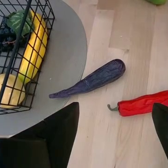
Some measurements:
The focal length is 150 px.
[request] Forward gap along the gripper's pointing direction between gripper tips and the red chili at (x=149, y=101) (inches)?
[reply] Roughly 6.1 in ahead of the tips.
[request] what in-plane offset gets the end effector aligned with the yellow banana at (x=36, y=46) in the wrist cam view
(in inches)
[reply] 6.2 in to the left and 0.8 in up should do it.
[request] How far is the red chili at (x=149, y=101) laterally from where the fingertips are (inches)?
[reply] Just about 3.1 in to the right.
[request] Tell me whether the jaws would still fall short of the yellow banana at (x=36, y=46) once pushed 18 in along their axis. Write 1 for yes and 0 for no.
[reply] 0
